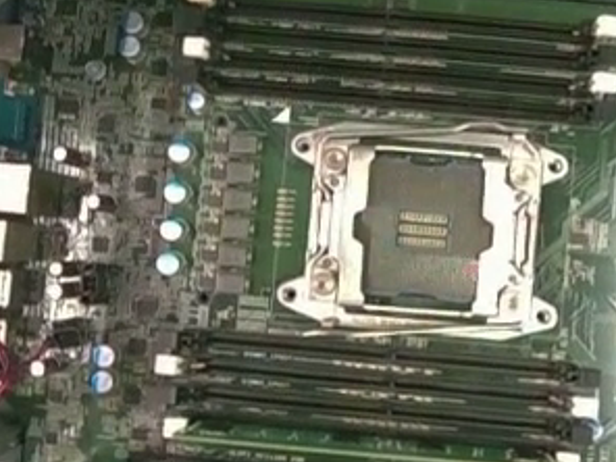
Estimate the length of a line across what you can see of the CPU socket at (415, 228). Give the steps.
Physical size ≈ 8.4 cm
Edges: (311, 225), (538, 233)
Size in pixels = √((538 - 311)² + (233 - 225)²) = 227 px
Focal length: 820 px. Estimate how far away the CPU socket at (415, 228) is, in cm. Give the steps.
Depth = focal length × physical size / size in pixels = 820 × 8.4 / 227 = 30.3 cm
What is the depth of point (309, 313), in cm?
30.4
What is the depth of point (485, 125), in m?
0.30
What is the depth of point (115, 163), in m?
0.31
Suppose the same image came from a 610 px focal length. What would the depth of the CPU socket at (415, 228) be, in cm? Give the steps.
Depth = focal length × physical size / size in pixels = 610 × 8.4 / 227 = 22.6 cm
